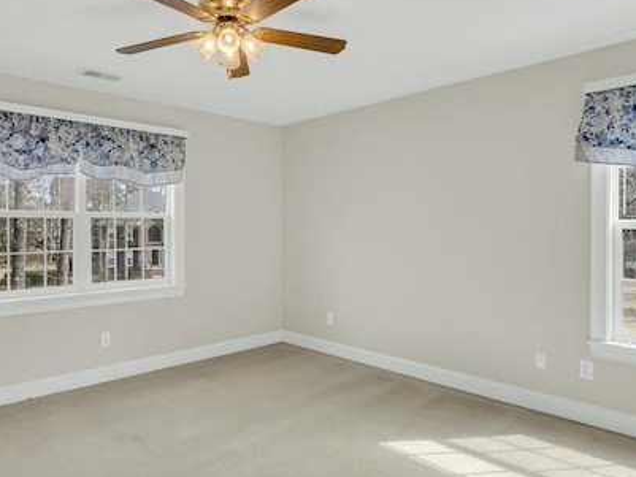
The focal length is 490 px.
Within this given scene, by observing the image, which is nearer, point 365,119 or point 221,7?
point 221,7

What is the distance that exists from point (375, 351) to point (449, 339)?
82cm

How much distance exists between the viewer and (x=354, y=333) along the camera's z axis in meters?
4.81

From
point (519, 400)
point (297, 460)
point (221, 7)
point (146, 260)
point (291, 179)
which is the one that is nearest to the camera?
point (221, 7)

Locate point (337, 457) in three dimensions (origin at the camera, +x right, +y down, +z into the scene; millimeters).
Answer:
(108, 1274, 2849)

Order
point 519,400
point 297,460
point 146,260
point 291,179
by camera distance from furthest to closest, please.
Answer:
point 291,179 → point 146,260 → point 519,400 → point 297,460

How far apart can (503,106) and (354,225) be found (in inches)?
67.8

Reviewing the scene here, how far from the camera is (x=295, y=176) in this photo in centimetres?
537

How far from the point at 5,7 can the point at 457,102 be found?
313cm

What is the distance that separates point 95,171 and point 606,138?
3.78 meters

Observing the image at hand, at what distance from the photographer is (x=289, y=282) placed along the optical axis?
5476mm

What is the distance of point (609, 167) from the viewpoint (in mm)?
3208

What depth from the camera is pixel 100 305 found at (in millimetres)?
4090

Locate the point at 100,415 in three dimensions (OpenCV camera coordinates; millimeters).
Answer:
(-1528, 1246, 3376)

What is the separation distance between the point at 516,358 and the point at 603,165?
1483mm

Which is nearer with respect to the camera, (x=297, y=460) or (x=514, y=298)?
(x=297, y=460)

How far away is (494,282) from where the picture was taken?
12.4ft

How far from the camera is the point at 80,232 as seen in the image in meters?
4.05

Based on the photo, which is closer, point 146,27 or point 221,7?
point 221,7

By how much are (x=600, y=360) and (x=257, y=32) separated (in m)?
2.93

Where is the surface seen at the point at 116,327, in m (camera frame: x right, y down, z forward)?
(-1.76, 0.77, 4.20)

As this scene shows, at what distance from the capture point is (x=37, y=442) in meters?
2.95

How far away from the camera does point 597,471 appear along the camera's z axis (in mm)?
2697
